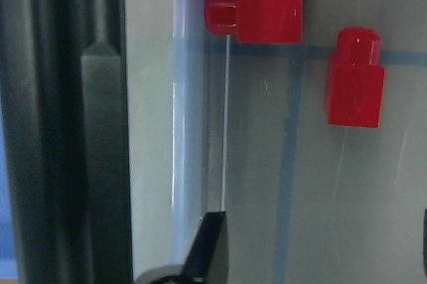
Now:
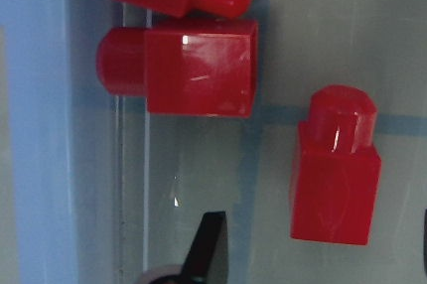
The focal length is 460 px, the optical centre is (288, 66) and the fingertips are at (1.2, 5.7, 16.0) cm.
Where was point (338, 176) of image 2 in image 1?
[358, 80]
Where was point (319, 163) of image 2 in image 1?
[345, 73]
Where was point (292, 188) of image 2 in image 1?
[327, 93]
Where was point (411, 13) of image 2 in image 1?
out of view
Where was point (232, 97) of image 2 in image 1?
[291, 31]
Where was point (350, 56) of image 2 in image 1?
[361, 9]
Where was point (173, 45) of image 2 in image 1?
out of view
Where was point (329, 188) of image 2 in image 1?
[352, 88]
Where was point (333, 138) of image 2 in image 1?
[354, 57]
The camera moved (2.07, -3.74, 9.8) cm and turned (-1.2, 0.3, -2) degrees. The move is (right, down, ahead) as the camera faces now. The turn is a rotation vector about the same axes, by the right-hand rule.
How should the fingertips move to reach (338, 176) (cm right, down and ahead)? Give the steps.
In image 1: (358, 80)
Lens distortion: small
Without the rotation = (358, 80) rotated by (1.2, -0.3, 2) degrees = (355, 73)
Shift in y = 73 - 176 = -103 px
Pixels from centre = 73 - 66 = 7 px
Depth = (focal length * move down - pixels from centre * move ahead) / shift = (460 * (-3.74) - 7 * 9.8) / (-103) = (-1720.4 - 68.6) / (-103) = -1789 / (-103) = 17.4 cm
Right of the camera = (x - centre x) * depth / focal length = (338 - 288) * 17.4 / 460 = 1.9 cm
Down from the camera = (y - centre y) * depth / focal length = (176 - 66) * 17.4 / 460 = 4.2 cm
Offset = (right, down, depth) - fingertips = (1.9, 4.2, 17.4) - (1.2, 5.7, 16.0) = (0.7, -1.5, 1.4) cm
Between the fingers? no
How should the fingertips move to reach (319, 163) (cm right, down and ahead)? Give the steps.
In image 1: (345, 73)
Lens distortion: small
Without the rotation = (345, 73) rotated by (1.2, -0.3, 2) degrees = (342, 65)
Shift in y = 65 - 163 = -98 px
Pixels from centre = 65 - 66 = -1 px
Depth = (focal length * move down - pixels from centre * move ahead) / shift = (460 * (-3.74) - (-1) * 9.8) / (-98) = (-1720.4 - (-9.8)) / (-98) = -1710.6 / (-98) = 17.5 cm
Right of the camera = (x - centre x) * depth / focal length = (319 - 288) * 17.5 / 460 = 1.2 cm
Down from the camera = (y - centre y) * depth / focal length = (163 - 66) * 17.5 / 460 = 3.7 cm
Offset = (right, down, depth) - fingertips = (1.2, 3.7, 17.5) - (1.2, 5.7, 16.0) = (0.0, -2.0, 1.5) cm
Between the fingers? no
